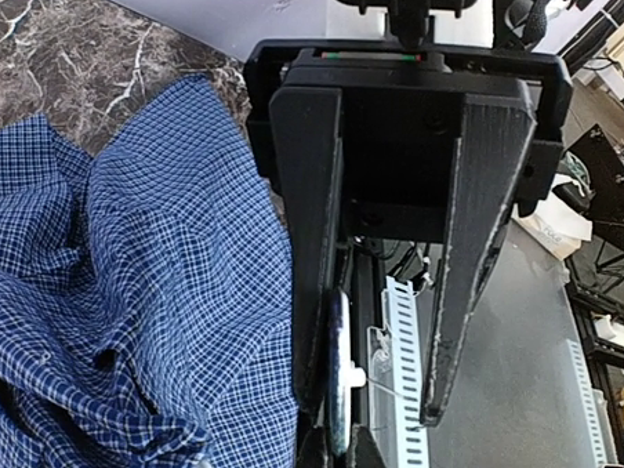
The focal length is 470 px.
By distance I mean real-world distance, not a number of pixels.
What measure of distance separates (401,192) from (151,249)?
16.6 centimetres

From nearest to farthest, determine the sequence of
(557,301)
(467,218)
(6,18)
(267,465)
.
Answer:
1. (467,218)
2. (267,465)
3. (6,18)
4. (557,301)

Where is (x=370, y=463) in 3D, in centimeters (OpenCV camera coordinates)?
(1.1, 4.2, 8.0)

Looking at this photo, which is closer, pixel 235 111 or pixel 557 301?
pixel 235 111

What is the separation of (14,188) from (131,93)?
0.636 ft

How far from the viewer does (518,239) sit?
2.493ft

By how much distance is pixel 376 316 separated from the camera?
48.8cm

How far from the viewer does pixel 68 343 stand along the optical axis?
0.654ft

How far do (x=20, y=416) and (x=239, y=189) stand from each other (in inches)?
10.39

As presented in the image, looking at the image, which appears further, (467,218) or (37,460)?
(37,460)

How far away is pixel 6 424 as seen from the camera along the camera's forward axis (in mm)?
155

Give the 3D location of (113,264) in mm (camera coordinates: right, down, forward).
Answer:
(-96, 16, 217)

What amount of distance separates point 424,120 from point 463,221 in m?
0.04

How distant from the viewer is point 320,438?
87 millimetres

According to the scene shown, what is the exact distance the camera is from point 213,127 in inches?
16.43

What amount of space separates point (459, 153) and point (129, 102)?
0.44 metres

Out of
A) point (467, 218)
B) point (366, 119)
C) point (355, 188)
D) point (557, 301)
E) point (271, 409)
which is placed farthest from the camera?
point (557, 301)

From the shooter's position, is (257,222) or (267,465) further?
(257,222)

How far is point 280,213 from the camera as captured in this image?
50.4 centimetres

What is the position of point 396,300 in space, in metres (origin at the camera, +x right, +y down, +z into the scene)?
(0.094, 0.074, 0.517)

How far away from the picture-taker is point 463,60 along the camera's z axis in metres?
0.14

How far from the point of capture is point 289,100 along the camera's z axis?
0.12m

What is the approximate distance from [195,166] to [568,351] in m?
0.62
